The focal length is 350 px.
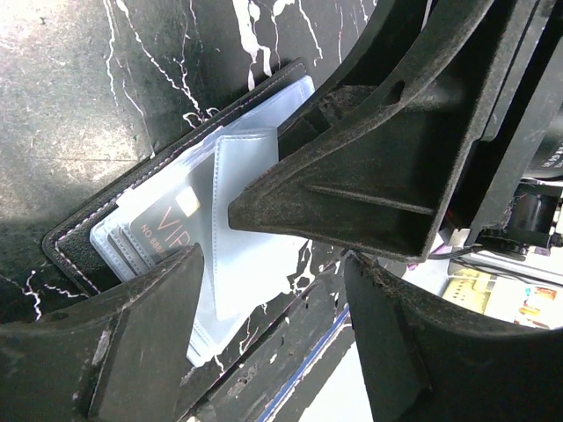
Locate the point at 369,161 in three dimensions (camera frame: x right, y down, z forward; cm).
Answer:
(3.4, -1.9, 12.5)

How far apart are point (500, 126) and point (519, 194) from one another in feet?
1.065

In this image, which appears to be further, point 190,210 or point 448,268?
point 448,268

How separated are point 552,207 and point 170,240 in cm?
39.4

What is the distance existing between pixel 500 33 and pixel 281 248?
0.462 ft

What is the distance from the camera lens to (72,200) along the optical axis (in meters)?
0.118

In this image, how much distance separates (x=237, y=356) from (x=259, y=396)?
60 millimetres

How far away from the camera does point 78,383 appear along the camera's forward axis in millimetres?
60

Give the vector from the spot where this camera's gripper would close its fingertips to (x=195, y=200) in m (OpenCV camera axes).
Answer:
(-0.033, -0.024, 0.002)

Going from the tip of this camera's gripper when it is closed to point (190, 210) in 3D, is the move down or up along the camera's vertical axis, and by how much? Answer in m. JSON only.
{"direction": "up", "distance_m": 0.020}

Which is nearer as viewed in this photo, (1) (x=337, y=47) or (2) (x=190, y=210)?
(2) (x=190, y=210)

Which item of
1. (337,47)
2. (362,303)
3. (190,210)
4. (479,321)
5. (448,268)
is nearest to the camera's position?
(479,321)

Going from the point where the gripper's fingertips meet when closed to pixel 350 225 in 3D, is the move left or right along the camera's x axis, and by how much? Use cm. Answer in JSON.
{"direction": "right", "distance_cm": 3.3}

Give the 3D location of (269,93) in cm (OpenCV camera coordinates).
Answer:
(-0.3, -6.4, 18.3)

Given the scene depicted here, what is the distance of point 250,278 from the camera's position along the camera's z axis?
183 millimetres

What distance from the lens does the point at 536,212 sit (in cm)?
36.2

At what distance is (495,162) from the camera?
113 millimetres

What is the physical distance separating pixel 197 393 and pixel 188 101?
15.5cm

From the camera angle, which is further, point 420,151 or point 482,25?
point 420,151

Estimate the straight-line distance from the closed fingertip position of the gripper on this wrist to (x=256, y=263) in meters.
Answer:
0.036

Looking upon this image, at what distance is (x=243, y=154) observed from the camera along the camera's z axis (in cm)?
15.6

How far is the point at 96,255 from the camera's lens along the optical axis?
0.422 ft

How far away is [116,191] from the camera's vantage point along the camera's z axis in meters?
0.129

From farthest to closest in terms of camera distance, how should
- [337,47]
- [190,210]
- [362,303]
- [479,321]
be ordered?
1. [337,47]
2. [190,210]
3. [362,303]
4. [479,321]

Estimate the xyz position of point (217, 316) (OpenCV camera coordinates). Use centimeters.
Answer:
(-2.9, 5.1, 17.2)

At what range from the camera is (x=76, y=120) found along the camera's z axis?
0.114m

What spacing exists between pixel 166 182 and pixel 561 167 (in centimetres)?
15.4
